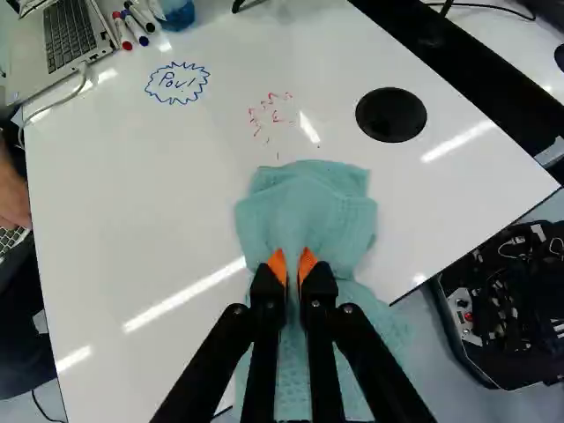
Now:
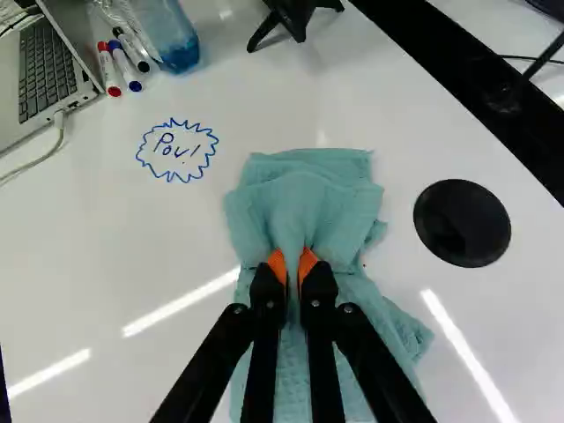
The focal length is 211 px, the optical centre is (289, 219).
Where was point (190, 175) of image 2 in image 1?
[188, 99]
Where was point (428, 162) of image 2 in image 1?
[368, 78]
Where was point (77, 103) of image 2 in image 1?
[96, 56]
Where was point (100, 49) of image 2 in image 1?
[114, 17]
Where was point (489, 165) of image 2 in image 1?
[413, 77]
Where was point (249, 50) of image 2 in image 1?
[234, 11]
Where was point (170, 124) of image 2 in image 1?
[171, 66]
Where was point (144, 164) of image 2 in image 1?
[152, 94]
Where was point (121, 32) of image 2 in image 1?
[131, 4]
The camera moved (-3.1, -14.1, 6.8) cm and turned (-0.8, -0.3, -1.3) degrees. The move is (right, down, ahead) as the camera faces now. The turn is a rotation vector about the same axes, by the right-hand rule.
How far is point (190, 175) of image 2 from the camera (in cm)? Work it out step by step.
Match in image 1: (188, 99)
Lens distortion: small
With the camera's turn undone = (188, 99) rotated by (0.8, 0.3, 1.3) degrees = (191, 93)
Disparity in y = 93 - 175 = -82 px
Pixels from centre = 93 - 219 = -126 px
Depth = (focal length * move down - pixels from centre * move ahead) / disparity = (211 * (-14.1) - (-126) * 6.8) / (-82) = (-2975.1 - (-856.8)) / (-82) = -2118.3 / (-82) = 25.8 cm
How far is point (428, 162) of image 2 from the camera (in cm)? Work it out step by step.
Match in image 1: (368, 78)
Lens distortion: small
With the camera's turn undone = (368, 78) rotated by (0.8, 0.3, 1.3) degrees = (373, 75)
Disparity in y = 75 - 162 = -87 px
Pixels from centre = 75 - 219 = -144 px
Depth = (focal length * move down - pixels from centre * move ahead) / disparity = (211 * (-14.1) - (-144) * 6.8) / (-87) = (-2975.1 - (-979.2)) / (-87) = -1995.9 / (-87) = 22.9 cm
